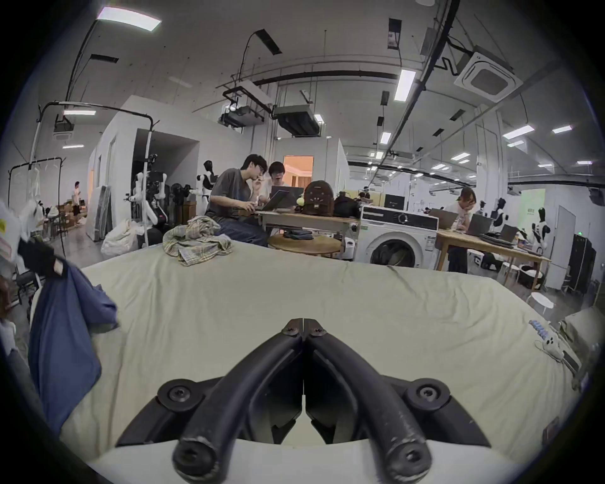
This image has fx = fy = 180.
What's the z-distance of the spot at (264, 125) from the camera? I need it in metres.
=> 5.22
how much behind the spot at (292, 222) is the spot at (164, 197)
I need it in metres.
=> 0.89
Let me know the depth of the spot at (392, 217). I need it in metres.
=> 1.11
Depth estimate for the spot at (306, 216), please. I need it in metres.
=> 1.26
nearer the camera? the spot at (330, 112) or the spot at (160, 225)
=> spot at (160, 225)
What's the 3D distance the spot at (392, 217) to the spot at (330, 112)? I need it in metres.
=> 7.41
